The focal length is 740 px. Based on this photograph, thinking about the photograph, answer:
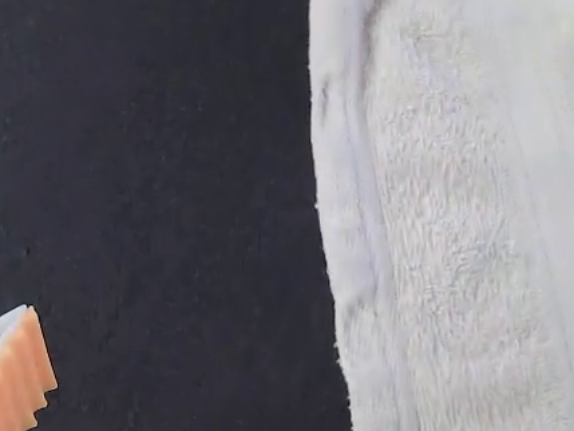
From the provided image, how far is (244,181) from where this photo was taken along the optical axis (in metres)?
0.222

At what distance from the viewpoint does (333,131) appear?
8.97 inches

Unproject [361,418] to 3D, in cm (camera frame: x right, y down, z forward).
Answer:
(2.0, 5.6, 19.8)

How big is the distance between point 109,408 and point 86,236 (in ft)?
0.172

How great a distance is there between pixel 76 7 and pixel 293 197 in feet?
0.351

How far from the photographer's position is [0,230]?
215mm

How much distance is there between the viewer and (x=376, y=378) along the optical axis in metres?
0.201

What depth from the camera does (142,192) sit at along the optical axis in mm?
221

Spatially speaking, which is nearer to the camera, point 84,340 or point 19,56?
point 84,340

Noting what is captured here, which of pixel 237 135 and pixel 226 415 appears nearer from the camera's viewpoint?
pixel 226 415

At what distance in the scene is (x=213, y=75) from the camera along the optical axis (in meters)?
0.235

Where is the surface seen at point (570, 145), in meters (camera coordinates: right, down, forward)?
(0.093, -0.023, 0.228)

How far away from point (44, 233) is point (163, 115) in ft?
0.175

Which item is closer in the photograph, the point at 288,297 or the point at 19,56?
the point at 288,297

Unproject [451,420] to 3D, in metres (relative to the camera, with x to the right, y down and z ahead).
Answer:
(0.046, 0.058, 0.197)

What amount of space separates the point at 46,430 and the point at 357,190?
11.8 centimetres

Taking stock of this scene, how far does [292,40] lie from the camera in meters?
0.241

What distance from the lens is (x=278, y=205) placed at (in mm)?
220

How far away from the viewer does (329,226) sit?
0.712 feet
